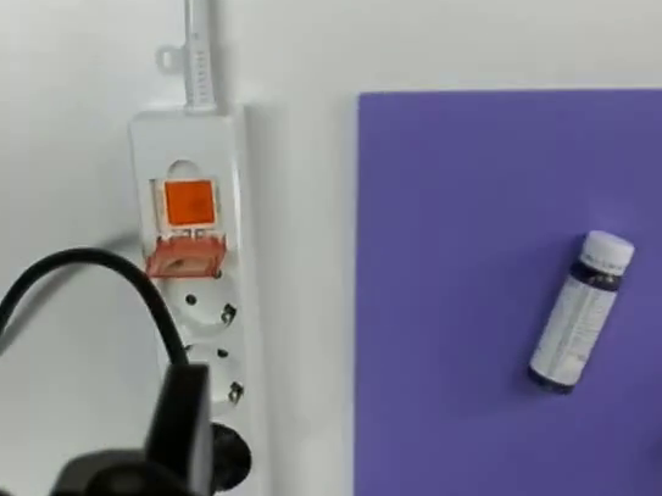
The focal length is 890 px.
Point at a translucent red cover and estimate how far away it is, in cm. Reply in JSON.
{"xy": [187, 257], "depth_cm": 40.9}
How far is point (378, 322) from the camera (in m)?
0.452
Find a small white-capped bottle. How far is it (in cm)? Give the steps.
Pixel: (576, 316)
Edge pixels: (546, 386), (614, 235)
Apparent size = sqrt((614 - 546)^2 + (386 - 235)^2) = 166 px
Real size ≈ 7.9 cm
Distance = focal length * real size / apparent size = 890 * 7.9 / 166 = 42.4 cm
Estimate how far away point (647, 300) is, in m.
0.435
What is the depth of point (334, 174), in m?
0.429
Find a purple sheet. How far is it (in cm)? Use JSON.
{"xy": [455, 223], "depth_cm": 43.0}
